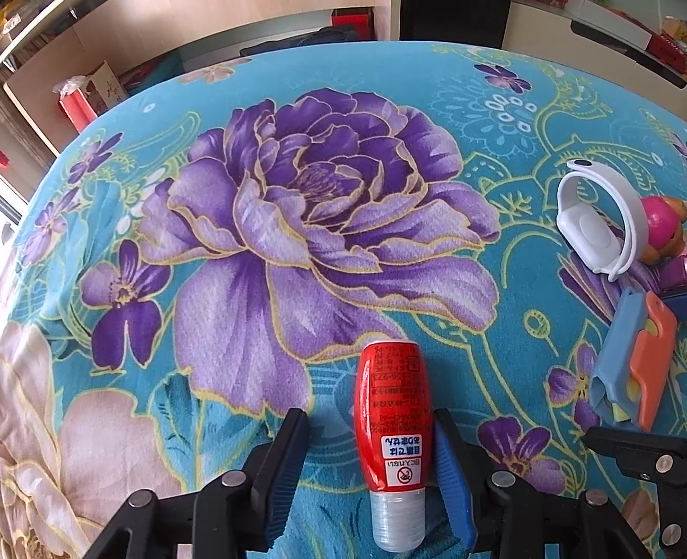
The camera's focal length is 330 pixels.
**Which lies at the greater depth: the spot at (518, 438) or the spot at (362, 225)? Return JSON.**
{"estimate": "spot at (362, 225)"}

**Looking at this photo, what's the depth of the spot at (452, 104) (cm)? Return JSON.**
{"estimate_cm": 19.7}

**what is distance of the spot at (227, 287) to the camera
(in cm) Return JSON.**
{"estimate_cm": 14.5}

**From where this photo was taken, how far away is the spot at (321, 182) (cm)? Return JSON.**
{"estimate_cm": 17.1}

